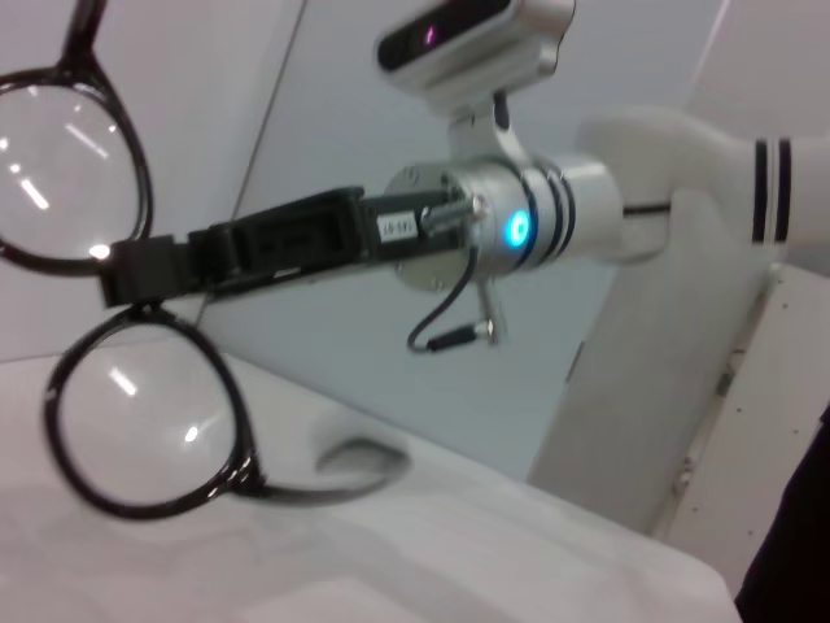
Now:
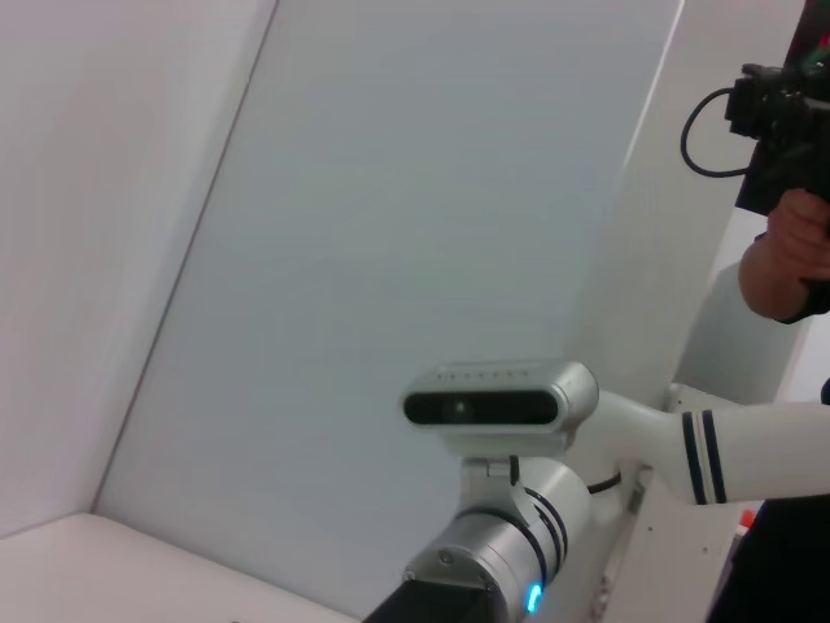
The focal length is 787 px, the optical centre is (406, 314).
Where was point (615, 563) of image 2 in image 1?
[699, 444]
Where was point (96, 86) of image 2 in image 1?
out of view
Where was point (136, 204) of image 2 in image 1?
[222, 28]
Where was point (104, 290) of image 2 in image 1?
[193, 115]
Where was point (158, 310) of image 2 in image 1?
[246, 147]
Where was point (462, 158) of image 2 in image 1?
out of view
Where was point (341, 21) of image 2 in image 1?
out of view
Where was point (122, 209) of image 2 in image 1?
[208, 31]
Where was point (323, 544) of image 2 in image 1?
[403, 375]
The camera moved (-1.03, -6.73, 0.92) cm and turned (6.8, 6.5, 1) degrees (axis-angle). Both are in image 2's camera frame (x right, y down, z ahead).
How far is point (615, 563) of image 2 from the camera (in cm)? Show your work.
Match in image 1: (699, 444)
Lens distortion: small
With the camera's turn undone = (699, 444) rotated by (-6.8, -6.5, -1) degrees = (610, 532)
Shift in y = 532 - 563 = -31 px
Pixels from centre = 532 - 314 = 218 px
Depth = (focal length * move down - pixels from centre * move ahead) / shift = (787 * (-6.73) - 218 * 0.92) / (-31) = (-5296.51 - 200.56) / (-31) = -5497.07 / (-31) = 177.3 cm
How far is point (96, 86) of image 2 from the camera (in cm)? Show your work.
Match in image 1: out of view, so can't triangulate
Estimated depth ≈ 56.5 cm
